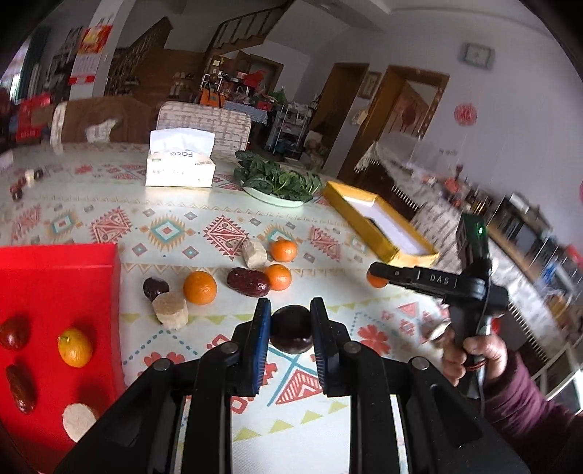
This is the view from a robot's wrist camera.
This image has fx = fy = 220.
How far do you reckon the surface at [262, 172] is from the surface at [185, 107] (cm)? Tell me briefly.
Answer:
56.5 cm or so.
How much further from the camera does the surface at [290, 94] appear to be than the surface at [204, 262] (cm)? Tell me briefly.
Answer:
Just about 381.6 cm.
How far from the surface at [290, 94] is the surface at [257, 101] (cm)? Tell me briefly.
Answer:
I get 222.7 cm.
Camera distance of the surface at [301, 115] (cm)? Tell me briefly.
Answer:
Maybe 357.8 cm.
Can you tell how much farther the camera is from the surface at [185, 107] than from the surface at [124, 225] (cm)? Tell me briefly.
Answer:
The surface at [185, 107] is 43.7 cm farther back.
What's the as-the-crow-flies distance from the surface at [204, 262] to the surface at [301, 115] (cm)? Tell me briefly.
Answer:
~408.4 cm
